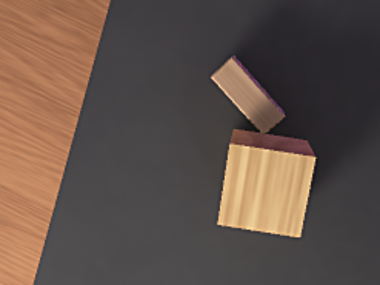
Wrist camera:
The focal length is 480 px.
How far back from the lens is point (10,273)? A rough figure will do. about 37 cm
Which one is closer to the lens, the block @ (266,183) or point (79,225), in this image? the block @ (266,183)
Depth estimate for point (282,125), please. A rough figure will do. about 32 cm
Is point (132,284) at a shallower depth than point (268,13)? no
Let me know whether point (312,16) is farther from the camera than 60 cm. no
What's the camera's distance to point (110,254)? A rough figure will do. about 36 cm
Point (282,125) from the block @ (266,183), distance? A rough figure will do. about 6 cm
